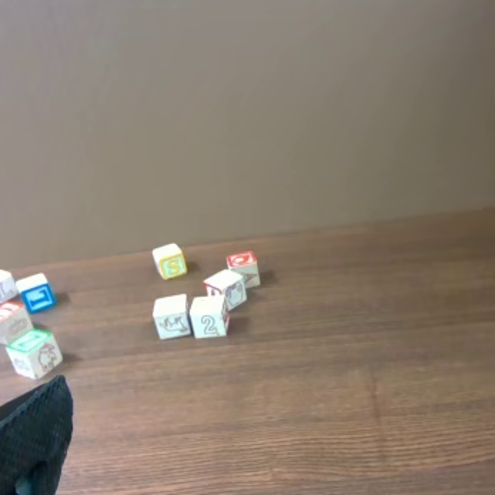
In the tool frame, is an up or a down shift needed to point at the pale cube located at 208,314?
The gripper should go down.
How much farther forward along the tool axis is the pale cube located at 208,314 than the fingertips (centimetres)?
29.2 cm forward.
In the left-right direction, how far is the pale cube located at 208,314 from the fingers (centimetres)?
8.2 cm left, more or less.
